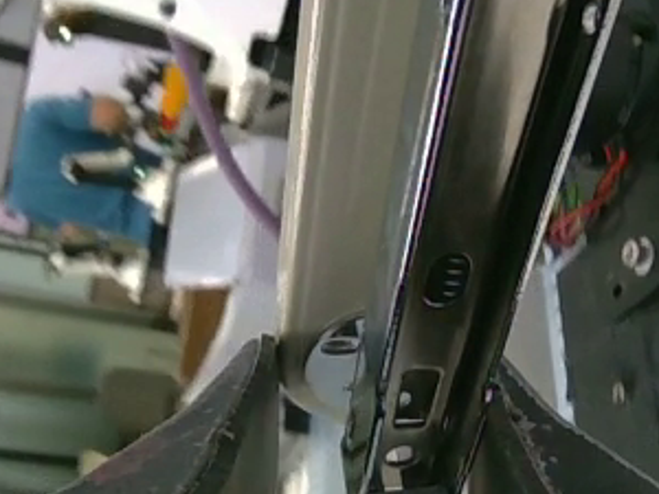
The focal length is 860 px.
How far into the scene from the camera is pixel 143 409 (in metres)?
5.160

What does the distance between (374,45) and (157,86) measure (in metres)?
3.429

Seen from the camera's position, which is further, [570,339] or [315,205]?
[570,339]

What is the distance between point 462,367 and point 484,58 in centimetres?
4.3

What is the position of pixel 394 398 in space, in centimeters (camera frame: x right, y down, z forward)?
(0.8, 2.0, 11.1)

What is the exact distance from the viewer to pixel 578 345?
0.362 metres

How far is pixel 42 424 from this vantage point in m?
5.017

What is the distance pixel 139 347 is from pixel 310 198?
5332 millimetres

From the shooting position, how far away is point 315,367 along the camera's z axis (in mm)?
134

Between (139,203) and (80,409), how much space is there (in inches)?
100.19

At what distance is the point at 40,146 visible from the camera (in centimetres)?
284.9

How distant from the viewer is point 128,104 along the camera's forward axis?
3.354 m

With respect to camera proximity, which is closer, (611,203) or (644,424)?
(644,424)

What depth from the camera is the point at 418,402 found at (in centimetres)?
11.2

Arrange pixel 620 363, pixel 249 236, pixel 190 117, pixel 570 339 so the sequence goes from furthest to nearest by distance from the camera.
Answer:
pixel 190 117 → pixel 249 236 → pixel 570 339 → pixel 620 363

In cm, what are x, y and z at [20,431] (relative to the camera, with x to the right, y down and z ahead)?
(-172.7, 103.8, 498.1)

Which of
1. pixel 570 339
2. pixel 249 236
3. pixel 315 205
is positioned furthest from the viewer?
pixel 249 236

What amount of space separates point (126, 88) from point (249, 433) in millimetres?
3424

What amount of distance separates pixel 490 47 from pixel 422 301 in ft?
0.108

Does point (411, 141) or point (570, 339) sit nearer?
point (411, 141)

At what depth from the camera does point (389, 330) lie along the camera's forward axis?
105 mm

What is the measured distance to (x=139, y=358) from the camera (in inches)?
207.02

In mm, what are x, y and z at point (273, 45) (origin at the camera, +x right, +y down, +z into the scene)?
(-20, -72, 311)
